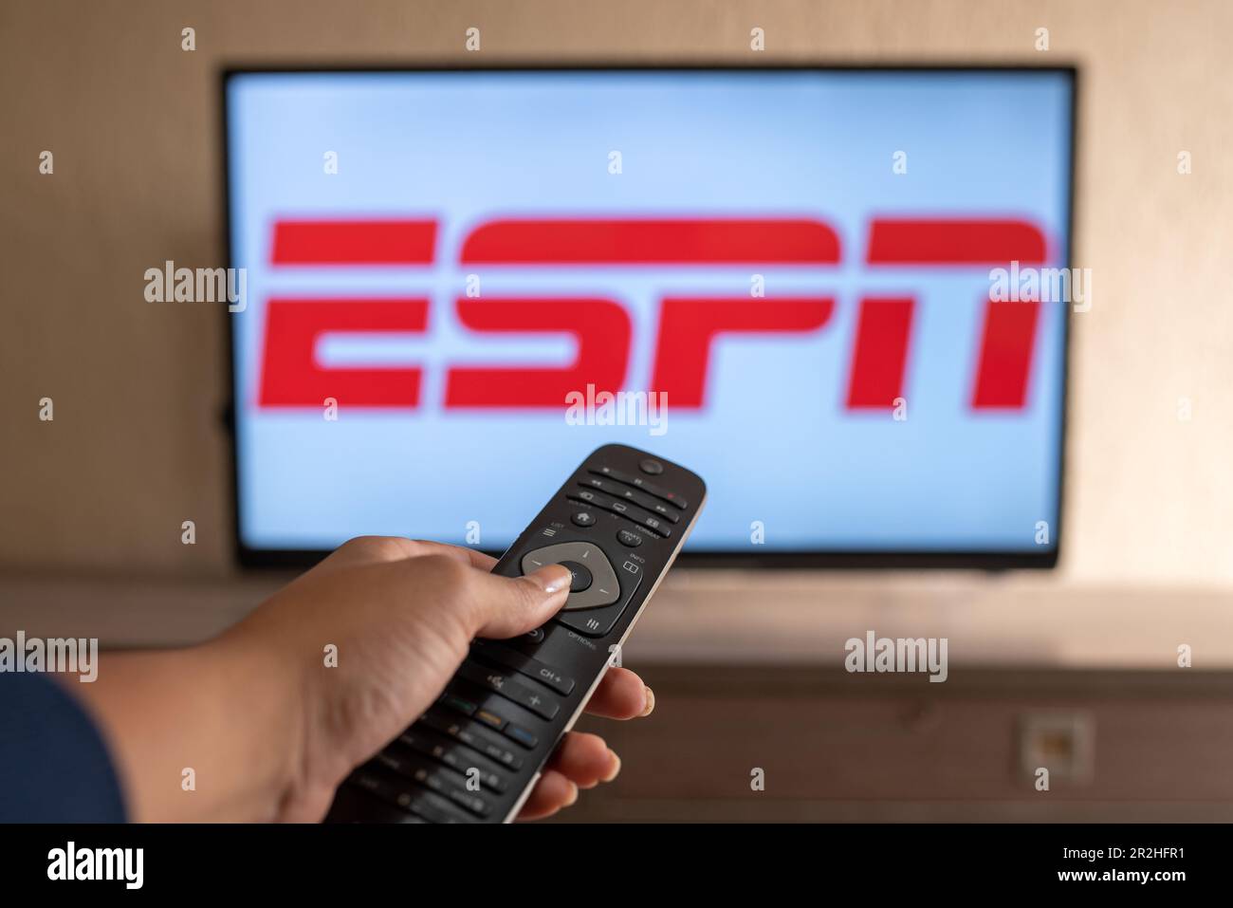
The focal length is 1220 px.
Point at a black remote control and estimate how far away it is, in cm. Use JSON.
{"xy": [541, 662], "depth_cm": 43.9}
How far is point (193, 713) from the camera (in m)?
0.381
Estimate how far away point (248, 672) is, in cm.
39.7
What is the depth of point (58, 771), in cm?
34.0
